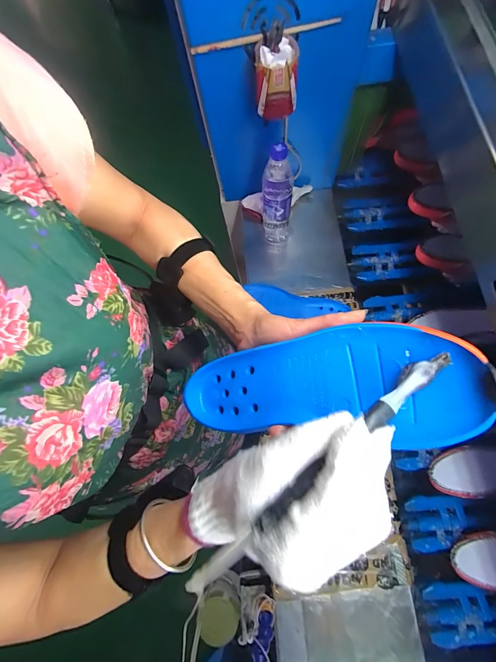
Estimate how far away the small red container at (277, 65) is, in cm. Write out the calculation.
Edges: (276, 21), (276, 120)
Physical size ≈ 15.7 cm
Apparent size = 120 - 21 = 99 px
Focal length ≈ 300 px
Distance = focal length × physical size / apparent size = 300 × 15.7 / 99 = 47.6 cm
